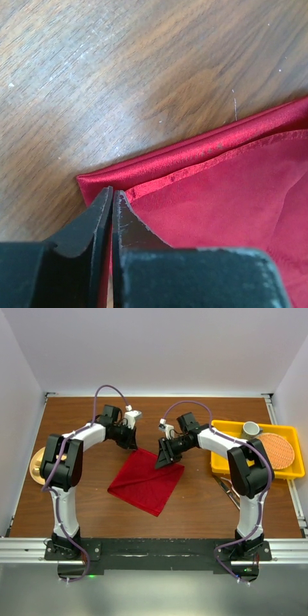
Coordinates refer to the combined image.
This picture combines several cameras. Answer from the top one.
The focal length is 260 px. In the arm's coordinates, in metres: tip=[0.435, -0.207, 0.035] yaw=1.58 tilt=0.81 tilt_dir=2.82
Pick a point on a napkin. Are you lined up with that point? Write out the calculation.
Napkin: at (228, 184)
Where the gripper would land, going straight down: (105, 188)
Offset right in the image ≈ 0.097 m
Offset up in the image ≈ -0.003 m
Image right, in the arm's axes = (cos(yaw), sin(yaw)) = (cos(1.58), sin(1.58)) = (-0.009, 1.000)
Image up, in the arm's axes = (-sin(yaw), cos(yaw)) = (-1.000, -0.009)
Move = offset right × image right + offset up × image up = 0.097 × (-0.009, 1.000) + (-0.003) × (-1.000, -0.009) = (0.002, 0.097) m
Target = tip + move = (0.435, -0.207) + (0.002, 0.097) = (0.437, -0.110) m
Length of the move = √(0.002² + 0.097²) = 0.097 m
Lined up (within 0.02 m)? 0.097 ≥ 0.02, so no
